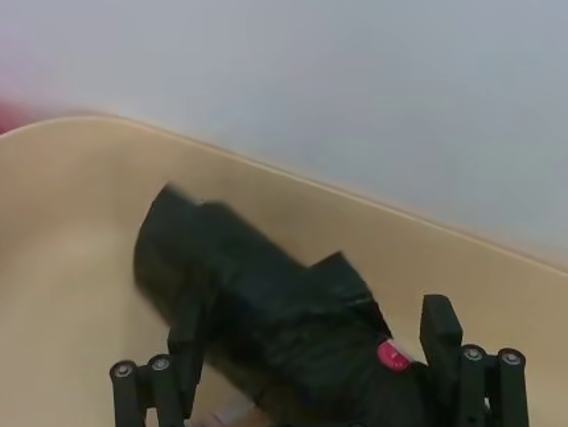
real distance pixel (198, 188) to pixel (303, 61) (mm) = 72
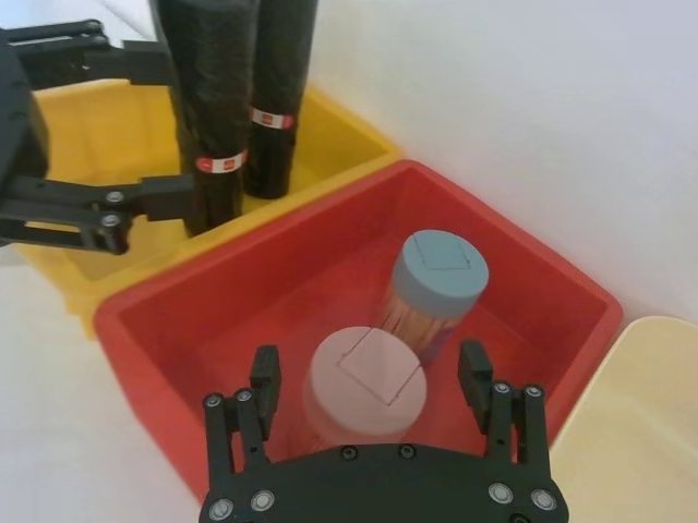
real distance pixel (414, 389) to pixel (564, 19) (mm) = 222
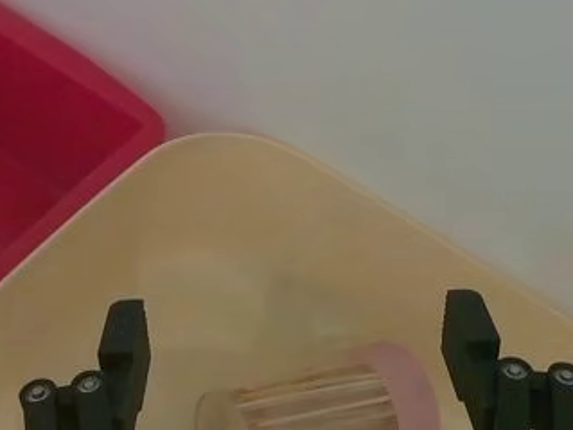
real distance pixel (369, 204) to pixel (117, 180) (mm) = 93
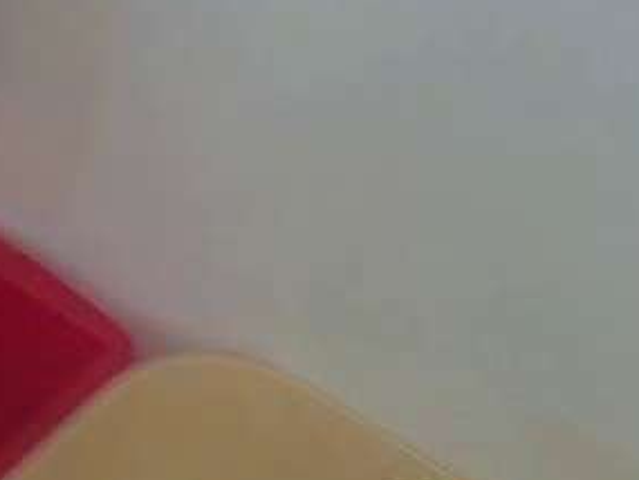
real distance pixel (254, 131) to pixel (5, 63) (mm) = 95
